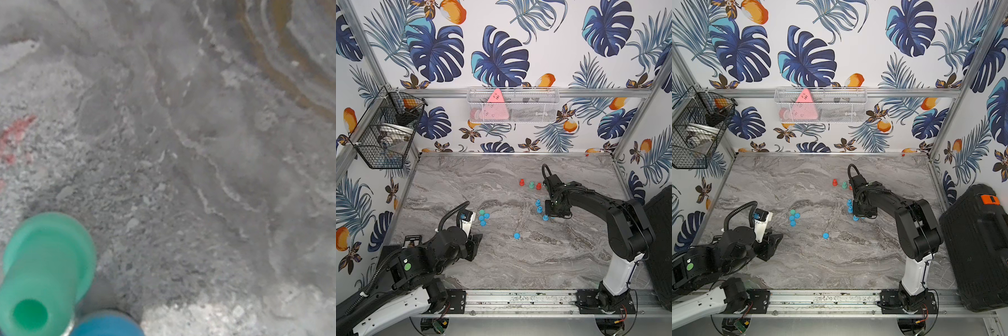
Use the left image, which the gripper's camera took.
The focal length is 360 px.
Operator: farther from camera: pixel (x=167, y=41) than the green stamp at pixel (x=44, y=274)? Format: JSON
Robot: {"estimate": true}
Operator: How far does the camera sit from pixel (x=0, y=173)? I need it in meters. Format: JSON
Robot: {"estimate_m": 0.101}
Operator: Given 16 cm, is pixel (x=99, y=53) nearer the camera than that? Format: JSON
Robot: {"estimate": true}
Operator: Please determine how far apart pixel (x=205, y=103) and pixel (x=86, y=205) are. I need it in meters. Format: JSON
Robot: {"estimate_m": 0.045}
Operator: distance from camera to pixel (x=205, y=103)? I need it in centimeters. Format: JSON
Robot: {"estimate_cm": 10.9}
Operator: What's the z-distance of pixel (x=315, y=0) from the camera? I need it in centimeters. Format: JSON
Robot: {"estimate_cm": 11.0}
